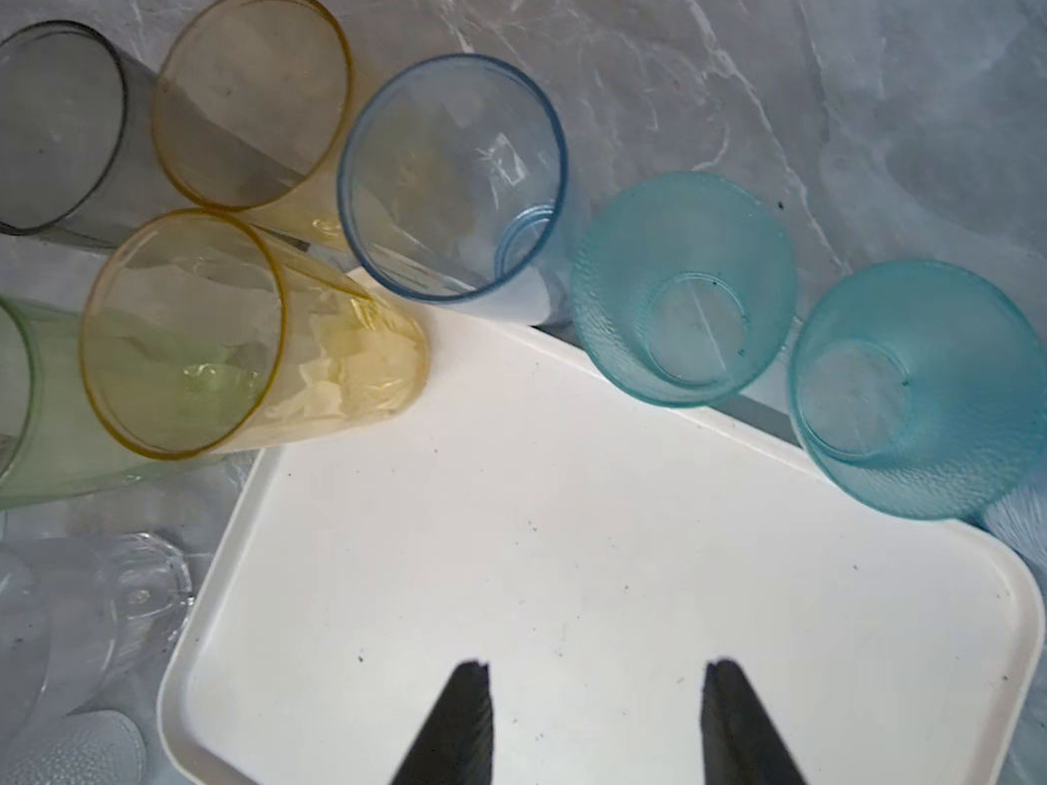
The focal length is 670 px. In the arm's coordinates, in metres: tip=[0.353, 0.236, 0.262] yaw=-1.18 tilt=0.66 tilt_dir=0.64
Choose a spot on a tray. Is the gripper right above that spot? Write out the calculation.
Tray: pixel (607, 523)
Where the gripper would land: (696, 511)
Offset right in the image: about -0.045 m
Offset up in the image: about -0.006 m
Image right, in the arm's axes = (cos(yaw), sin(yaw)) = (cos(-1.18), sin(-1.18)) = (0.381, -0.925)
Image up, in the arm's axes = (-sin(yaw), cos(yaw)) = (0.925, 0.381)
Move = offset right * image right + offset up * image up = -0.045 * (0.381, -0.925) + (-0.006) * (0.925, 0.381) = (-0.023, 0.039) m
New position = tip + move = (0.353, 0.236) + (-0.023, 0.039) = (0.330, 0.275) m
Distance to move = sqrt((-0.023)^2 + 0.039^2) = 0.045 m
Lined up (within 0.02 m)? 0.045 >= 0.02, so no
